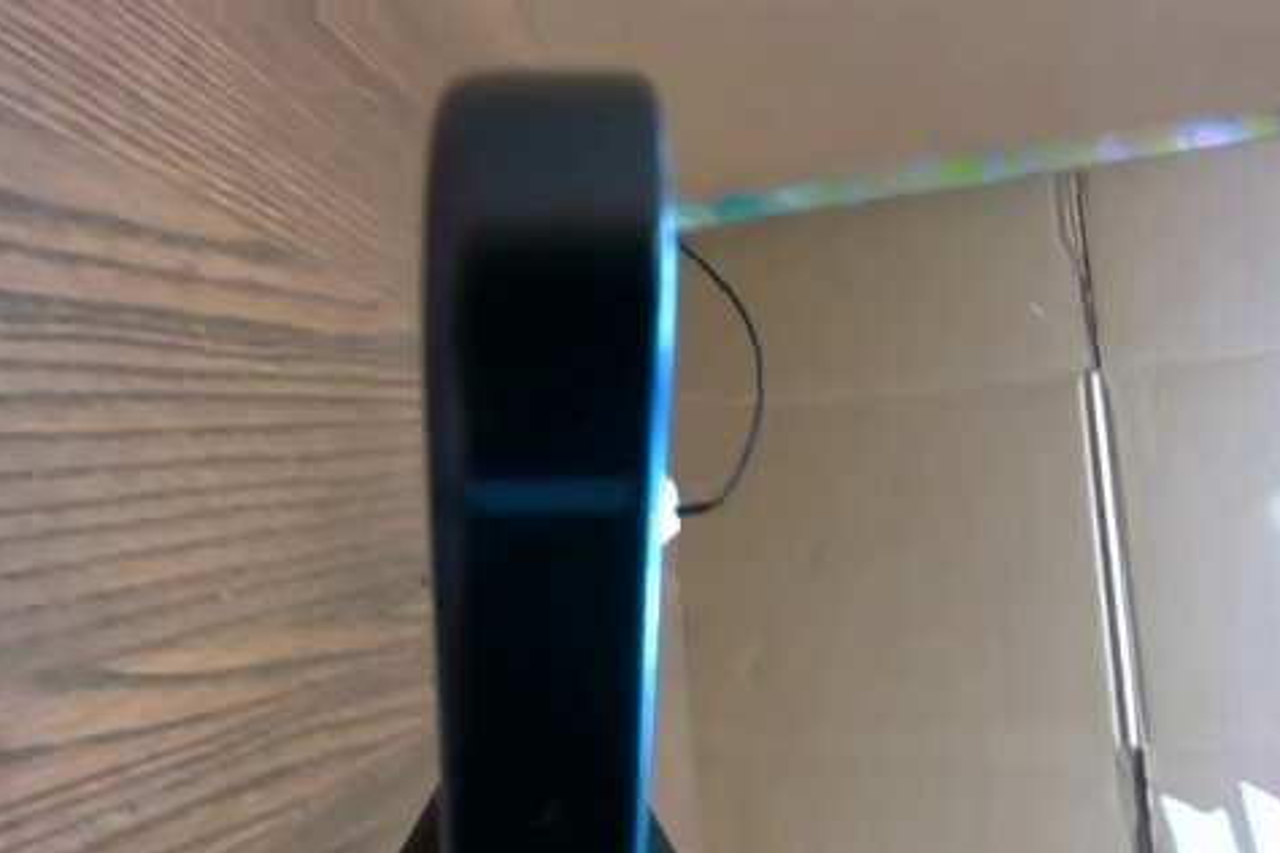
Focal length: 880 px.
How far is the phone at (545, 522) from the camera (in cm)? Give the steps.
Physical span ~ 1.3 cm
Endpoints: (430, 522), (654, 522)
Span in pixels = 654 - 430 = 224 px
Depth = focal length * physical span / span in pixels = 880 * 1.3 / 224 = 5.1 cm
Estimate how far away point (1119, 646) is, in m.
0.865
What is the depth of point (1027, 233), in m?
0.898
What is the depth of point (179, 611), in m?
0.219
